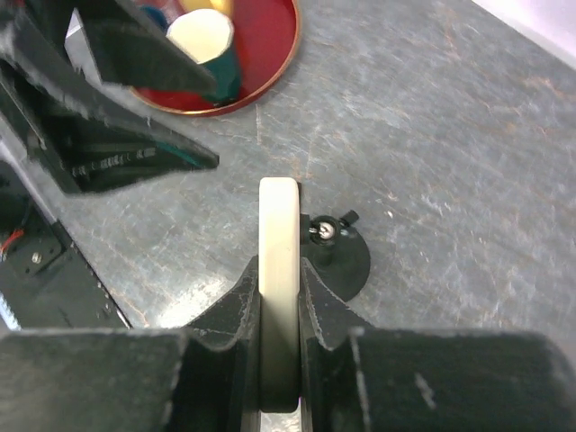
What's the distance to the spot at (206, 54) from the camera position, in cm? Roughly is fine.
43 centimetres
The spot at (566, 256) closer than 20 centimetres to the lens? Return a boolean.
false
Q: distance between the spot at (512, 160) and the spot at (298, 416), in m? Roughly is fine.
0.43 metres
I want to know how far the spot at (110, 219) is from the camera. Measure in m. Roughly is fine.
0.50 metres
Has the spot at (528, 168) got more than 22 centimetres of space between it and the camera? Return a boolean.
true
